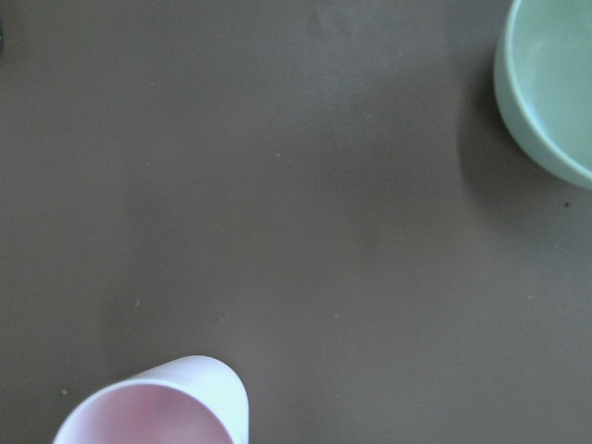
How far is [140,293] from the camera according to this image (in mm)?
249

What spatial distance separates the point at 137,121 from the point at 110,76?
0.03 metres

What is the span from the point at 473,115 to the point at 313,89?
0.313 ft

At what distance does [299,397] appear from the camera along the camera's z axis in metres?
0.24

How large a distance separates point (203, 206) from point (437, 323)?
0.493 feet

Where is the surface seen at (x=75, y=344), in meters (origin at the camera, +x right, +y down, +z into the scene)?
(-0.128, 0.072, 0.248)

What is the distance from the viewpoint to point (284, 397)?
0.24 meters

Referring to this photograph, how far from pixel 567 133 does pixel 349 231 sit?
13.7 cm

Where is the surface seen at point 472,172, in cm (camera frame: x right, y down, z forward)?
(10.2, -2.8, 24.9)

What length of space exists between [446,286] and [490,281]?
25 mm

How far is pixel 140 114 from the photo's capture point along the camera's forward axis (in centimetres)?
25.7

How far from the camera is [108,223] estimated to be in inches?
9.93

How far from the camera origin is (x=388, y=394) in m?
0.24

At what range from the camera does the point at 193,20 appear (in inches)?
10.24

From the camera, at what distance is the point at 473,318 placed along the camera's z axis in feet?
0.80

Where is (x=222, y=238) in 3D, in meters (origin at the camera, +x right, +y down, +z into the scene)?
(-0.044, 0.010, 0.250)

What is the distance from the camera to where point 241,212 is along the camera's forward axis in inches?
9.87

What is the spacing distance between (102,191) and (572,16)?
28.6 centimetres
